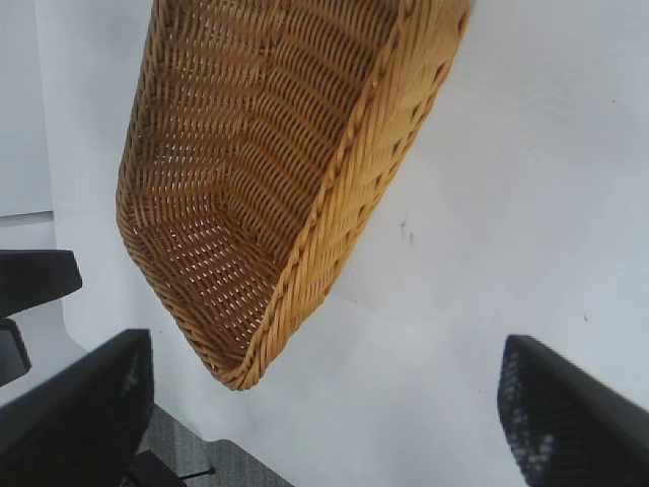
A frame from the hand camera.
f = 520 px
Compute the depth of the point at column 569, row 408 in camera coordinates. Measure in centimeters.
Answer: around 9.2 cm
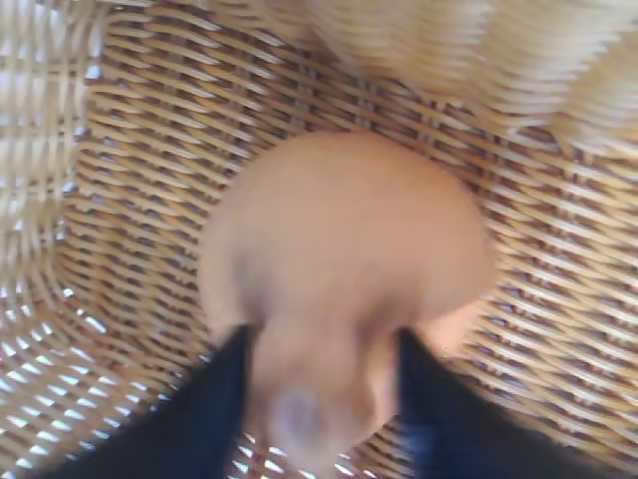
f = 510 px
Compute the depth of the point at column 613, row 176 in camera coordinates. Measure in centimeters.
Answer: around 14.9 cm
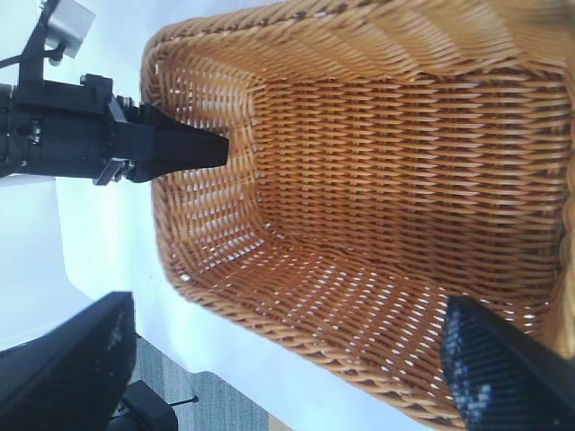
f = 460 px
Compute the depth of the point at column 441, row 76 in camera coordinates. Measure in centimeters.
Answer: around 25.9 cm
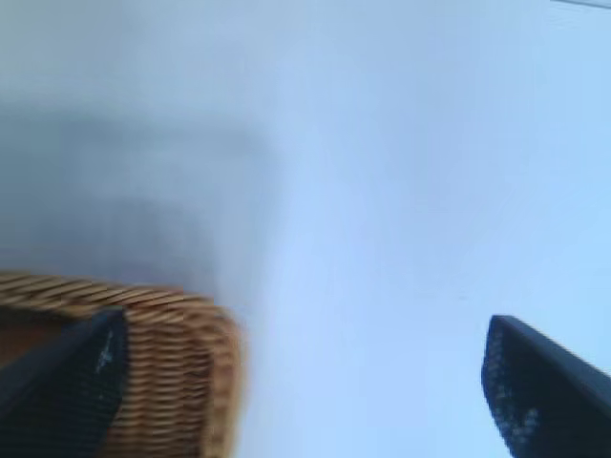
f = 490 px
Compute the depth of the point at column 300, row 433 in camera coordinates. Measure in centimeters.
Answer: around 31.9 cm
